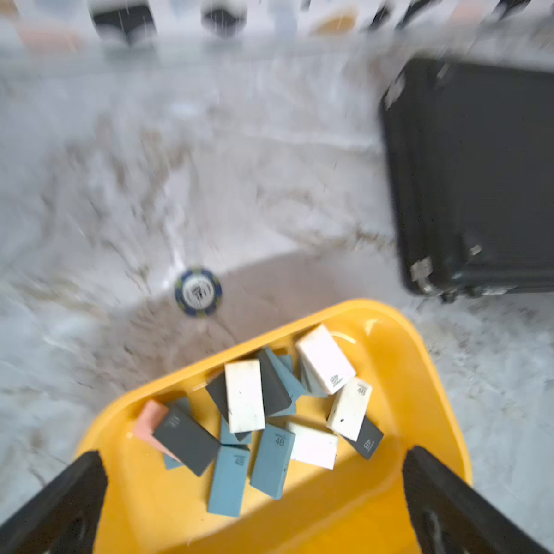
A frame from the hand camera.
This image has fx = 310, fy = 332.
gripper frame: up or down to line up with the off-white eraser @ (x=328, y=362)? down
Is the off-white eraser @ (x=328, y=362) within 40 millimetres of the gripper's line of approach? nope
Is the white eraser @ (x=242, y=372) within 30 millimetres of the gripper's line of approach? nope
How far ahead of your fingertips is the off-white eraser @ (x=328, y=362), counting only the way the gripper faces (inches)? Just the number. 4.8
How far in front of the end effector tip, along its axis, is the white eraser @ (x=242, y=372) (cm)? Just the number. 10.8
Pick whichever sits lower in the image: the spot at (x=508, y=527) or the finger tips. the spot at (x=508, y=527)
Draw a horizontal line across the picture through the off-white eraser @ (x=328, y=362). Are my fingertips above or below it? below
